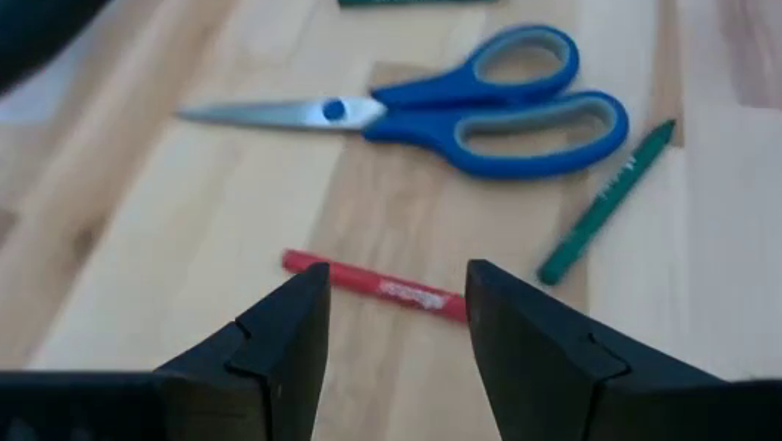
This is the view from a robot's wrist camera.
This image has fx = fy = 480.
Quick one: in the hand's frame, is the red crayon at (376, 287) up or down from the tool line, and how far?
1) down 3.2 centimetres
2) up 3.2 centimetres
1)
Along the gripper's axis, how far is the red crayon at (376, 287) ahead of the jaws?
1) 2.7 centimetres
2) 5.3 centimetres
2)
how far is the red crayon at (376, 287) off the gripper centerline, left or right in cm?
Left 0.3 centimetres
